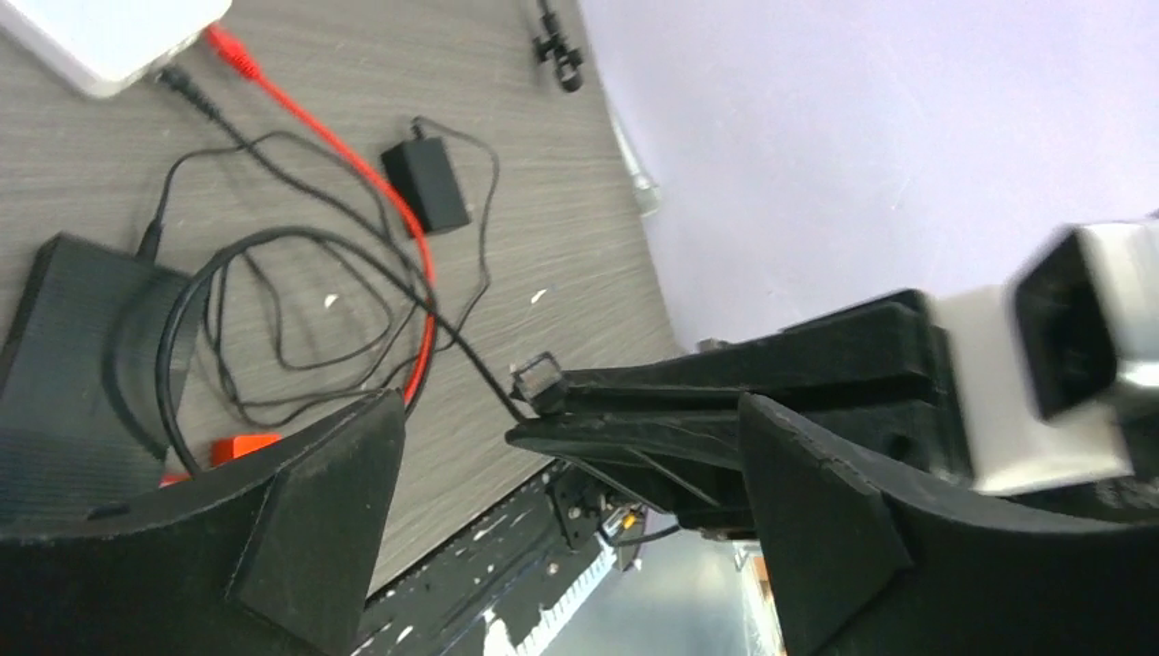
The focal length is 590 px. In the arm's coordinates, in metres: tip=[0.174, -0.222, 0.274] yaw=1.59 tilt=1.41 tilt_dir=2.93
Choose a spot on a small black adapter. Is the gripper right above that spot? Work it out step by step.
Small black adapter: at (416, 163)
Where the gripper would land: (137, 491)
Error right in the image ≈ 0.105 m
Error up in the image ≈ 0.254 m
Image right, in the arm's axes = (cos(yaw), sin(yaw)) = (cos(1.59), sin(1.59)) = (-0.019, 1.000)
Image up, in the arm's axes = (-sin(yaw), cos(yaw)) = (-1.000, -0.019)
Move = error right × image right + error up × image up = 0.105 × (-0.019, 1.000) + 0.254 × (-1.000, -0.019) = (-0.256, 0.100) m
Goal = tip + move = (0.174, -0.222) + (-0.256, 0.100) = (-0.082, -0.122) m
Distance to move = √((-0.256)² + 0.100²) = 0.275 m
Lined up (within 0.02 m)? 0.275 ≥ 0.02, so no
